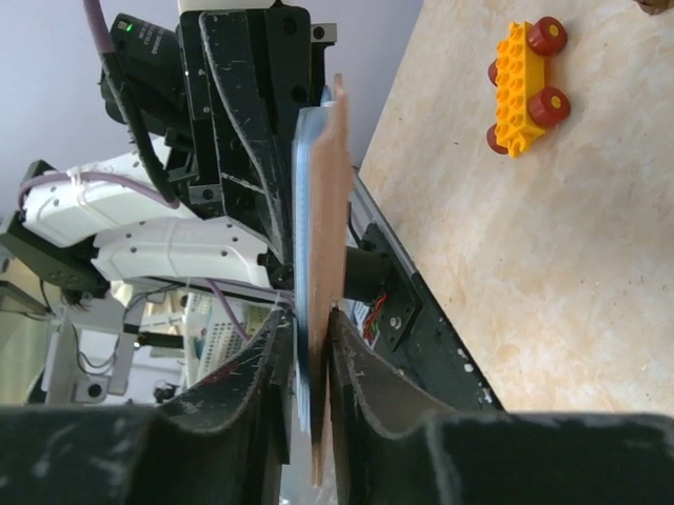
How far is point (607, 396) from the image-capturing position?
26.0cm

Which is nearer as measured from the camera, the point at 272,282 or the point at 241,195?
the point at 241,195

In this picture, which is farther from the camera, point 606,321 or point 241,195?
point 606,321

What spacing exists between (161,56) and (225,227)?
9.33 inches

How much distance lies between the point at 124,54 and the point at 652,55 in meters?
0.322

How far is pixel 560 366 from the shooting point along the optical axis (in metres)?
0.294

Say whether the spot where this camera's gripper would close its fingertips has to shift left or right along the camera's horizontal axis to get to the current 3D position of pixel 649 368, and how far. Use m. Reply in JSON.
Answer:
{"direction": "right", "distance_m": 0.173}

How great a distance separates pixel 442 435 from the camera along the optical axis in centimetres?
3.3

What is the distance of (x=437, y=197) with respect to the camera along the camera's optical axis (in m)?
0.493

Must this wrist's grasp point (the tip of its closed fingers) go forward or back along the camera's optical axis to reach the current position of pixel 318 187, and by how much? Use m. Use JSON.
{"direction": "back", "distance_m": 0.038}

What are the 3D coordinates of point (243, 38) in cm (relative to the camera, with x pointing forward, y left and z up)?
(20.8, 4.3, 9.9)

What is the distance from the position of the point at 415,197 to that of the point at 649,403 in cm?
34.2

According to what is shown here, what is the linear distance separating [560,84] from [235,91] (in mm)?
266

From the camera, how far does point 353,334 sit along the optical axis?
0.389 ft

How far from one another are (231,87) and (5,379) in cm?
497.6

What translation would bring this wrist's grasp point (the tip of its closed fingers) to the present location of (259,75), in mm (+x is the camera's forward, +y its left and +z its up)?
(63, 27, 104)

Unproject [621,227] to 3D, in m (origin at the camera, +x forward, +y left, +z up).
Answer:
(0.275, -0.170, 0.015)

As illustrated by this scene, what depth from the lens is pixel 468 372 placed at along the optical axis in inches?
14.83

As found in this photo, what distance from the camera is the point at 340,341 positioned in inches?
4.40

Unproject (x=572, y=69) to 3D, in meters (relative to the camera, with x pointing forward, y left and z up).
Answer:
(0.341, -0.174, 0.135)

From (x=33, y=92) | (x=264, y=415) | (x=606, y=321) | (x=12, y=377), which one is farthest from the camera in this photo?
(x=12, y=377)

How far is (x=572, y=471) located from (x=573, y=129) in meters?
0.348

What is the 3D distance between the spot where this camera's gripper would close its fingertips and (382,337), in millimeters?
385

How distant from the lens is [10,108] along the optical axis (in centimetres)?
65.7

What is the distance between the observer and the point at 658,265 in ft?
0.816

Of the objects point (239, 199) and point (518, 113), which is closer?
point (239, 199)

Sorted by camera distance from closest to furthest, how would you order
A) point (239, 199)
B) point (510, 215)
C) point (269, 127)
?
point (269, 127) → point (239, 199) → point (510, 215)
